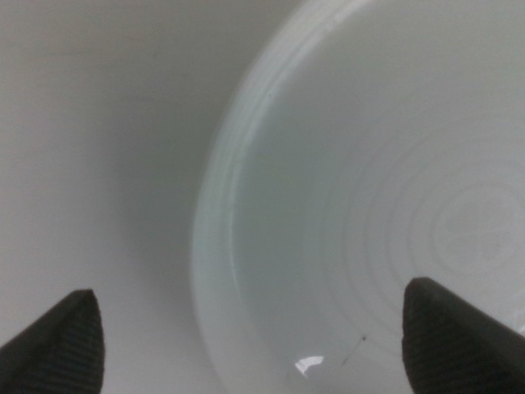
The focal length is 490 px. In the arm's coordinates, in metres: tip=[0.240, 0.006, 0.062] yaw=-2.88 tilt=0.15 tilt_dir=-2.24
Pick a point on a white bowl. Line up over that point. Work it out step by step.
White bowl: at (404, 208)
Going straight down, the gripper lands at: (236, 262)
Error right in the image ≈ 0.052 m
Error up in the image ≈ 0.016 m
Image right, in the arm's axes = (cos(yaw), sin(yaw)) = (cos(-2.88), sin(-2.88)) = (-0.966, -0.259)
Image up, in the arm's axes = (-sin(yaw), cos(yaw)) = (0.259, -0.966)
Move = error right · image right + error up · image up = 0.052 · (-0.966, -0.259) + 0.016 · (0.259, -0.966) = (-0.046, -0.029) m
Goal = tip + move = (0.240, 0.006) + (-0.046, -0.029) = (0.194, -0.023) m
Distance to move = √((-0.046)² + (-0.029)²) = 0.054 m
Lined up before moving (within 0.02 m)? 0.054 ≥ 0.02, so no
